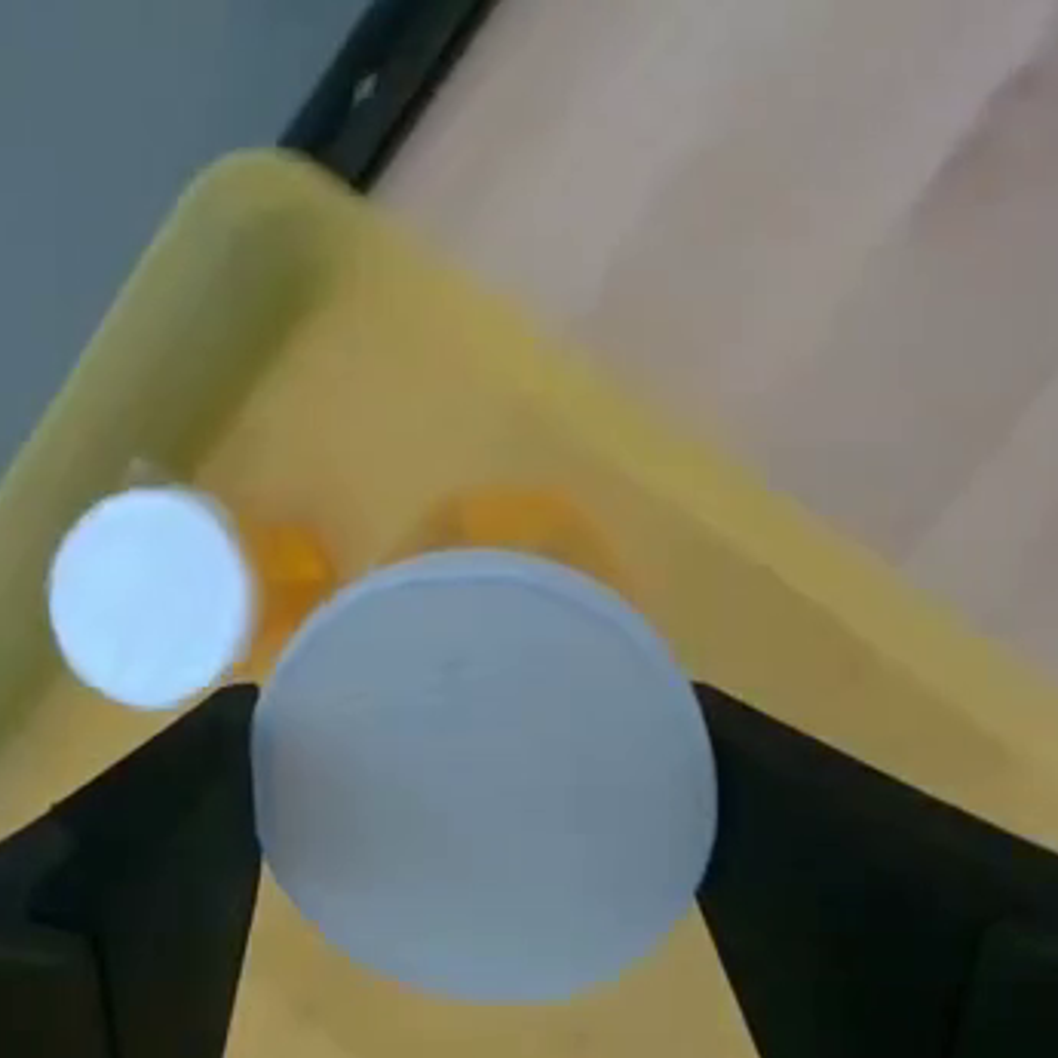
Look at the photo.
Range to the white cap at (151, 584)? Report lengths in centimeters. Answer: approximately 19.8 centimeters
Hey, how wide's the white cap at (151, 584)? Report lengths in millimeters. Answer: approximately 44 millimeters
